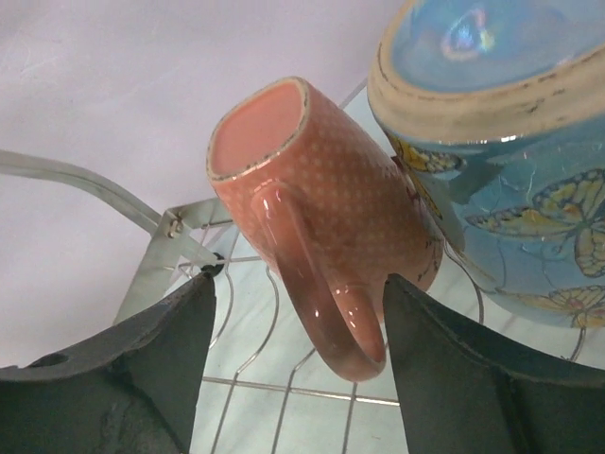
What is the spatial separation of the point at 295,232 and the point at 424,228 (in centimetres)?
6.4

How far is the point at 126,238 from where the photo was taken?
0.438 meters

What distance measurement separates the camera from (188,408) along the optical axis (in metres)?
0.103

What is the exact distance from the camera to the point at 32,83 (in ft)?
1.116

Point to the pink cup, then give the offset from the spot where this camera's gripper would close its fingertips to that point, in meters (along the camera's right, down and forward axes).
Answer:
[324, 208], offset (0.009, -0.023, -0.012)

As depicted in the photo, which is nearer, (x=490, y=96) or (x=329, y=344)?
(x=490, y=96)

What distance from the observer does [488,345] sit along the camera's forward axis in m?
0.078

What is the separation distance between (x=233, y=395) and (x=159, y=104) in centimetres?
29.1

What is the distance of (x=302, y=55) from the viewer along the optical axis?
446mm

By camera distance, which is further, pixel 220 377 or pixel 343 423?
pixel 220 377

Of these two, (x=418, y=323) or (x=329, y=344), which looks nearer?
(x=418, y=323)

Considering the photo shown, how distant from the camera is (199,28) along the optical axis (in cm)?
38.6

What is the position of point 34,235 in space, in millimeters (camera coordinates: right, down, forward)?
(-259, 9, 390)

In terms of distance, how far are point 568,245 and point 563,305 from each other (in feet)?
0.130

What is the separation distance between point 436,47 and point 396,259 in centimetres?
7.6

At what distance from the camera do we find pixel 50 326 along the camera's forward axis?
436 millimetres

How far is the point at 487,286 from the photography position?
6.20 inches

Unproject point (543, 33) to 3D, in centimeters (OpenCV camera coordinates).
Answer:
(5.5, -4.4, 9.2)

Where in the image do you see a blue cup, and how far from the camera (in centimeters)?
(561,180), 9.2 centimeters
